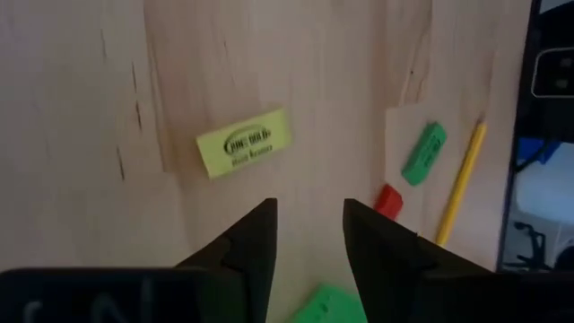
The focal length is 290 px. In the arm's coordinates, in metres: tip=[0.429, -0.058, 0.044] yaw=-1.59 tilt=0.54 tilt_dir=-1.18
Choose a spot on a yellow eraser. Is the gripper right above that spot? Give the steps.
Yellow eraser: at (234, 146)
Where the gripper would land: (260, 188)
Offset right in the image ≈ -0.015 m
Offset up in the image ≈ 0.024 m
Image right, in the arm's axes = (cos(yaw), sin(yaw)) = (cos(-1.59), sin(-1.59)) = (-0.019, -1.000)
Image up, in the arm's axes = (-sin(yaw), cos(yaw)) = (1.000, -0.019)
Move = offset right · image right + offset up · image up = -0.015 · (-0.019, -1.000) + 0.024 · (1.000, -0.019) = (0.024, 0.015) m
Goal = tip + move = (0.429, -0.058) + (0.024, 0.015) = (0.453, -0.043) m
Distance to move = √(0.024² + 0.015²) = 0.028 m
Lined up (within 0.02 m)? 0.028 ≥ 0.02, so no
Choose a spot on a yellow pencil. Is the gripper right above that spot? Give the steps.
Yellow pencil: at (449, 216)
Where the gripper would land: (260, 188)
Offset right in the image ≈ 0.185 m
Offset up in the image ≈ -0.047 m
Image right, in the arm's axes = (cos(yaw), sin(yaw)) = (cos(-1.59), sin(-1.59)) = (-0.019, -1.000)
Image up, in the arm's axes = (-sin(yaw), cos(yaw)) = (1.000, -0.019)
Move = offset right · image right + offset up · image up = 0.185 · (-0.019, -1.000) + (-0.047) · (1.000, -0.019) = (-0.051, -0.184) m
Goal = tip + move = (0.429, -0.058) + (-0.051, -0.184) = (0.378, -0.242) m
Distance to move = √((-0.051)² + (-0.184)²) = 0.191 m
Lined up (within 0.02 m)? 0.191 ≥ 0.02, so no
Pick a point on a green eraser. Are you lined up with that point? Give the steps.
Green eraser: at (433, 137)
Where the gripper would land: (260, 188)
Offset right in the image ≈ 0.144 m
Offset up in the image ≈ 0.024 m
Image right, in the arm's axes = (cos(yaw), sin(yaw)) = (cos(-1.59), sin(-1.59)) = (-0.019, -1.000)
Image up, in the arm's axes = (-sin(yaw), cos(yaw)) = (1.000, -0.019)
Move = offset right · image right + offset up · image up = 0.144 · (-0.019, -1.000) + 0.024 · (1.000, -0.019) = (0.021, -0.144) m
Goal = tip + move = (0.429, -0.058) + (0.021, -0.144) = (0.450, -0.202) m
Distance to move = √(0.021² + (-0.144)²) = 0.146 m
Lined up (within 0.02 m)? 0.146 ≥ 0.02, so no
